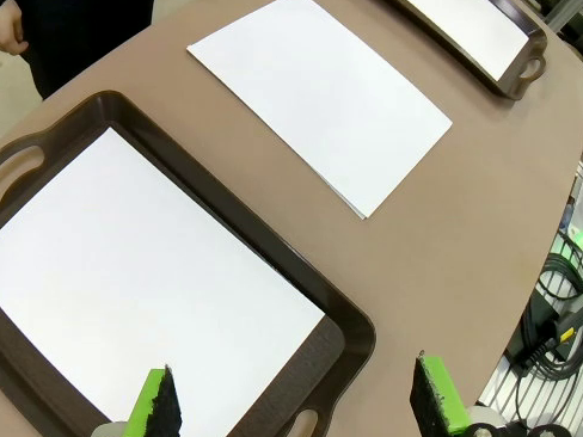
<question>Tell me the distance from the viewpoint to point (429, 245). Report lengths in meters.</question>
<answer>0.49 meters</answer>
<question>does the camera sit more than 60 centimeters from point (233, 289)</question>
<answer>nope</answer>
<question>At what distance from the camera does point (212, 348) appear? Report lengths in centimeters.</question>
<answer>38 centimeters</answer>
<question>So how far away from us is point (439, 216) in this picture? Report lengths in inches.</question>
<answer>20 inches</answer>
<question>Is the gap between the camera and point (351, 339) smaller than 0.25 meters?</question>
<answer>nope</answer>
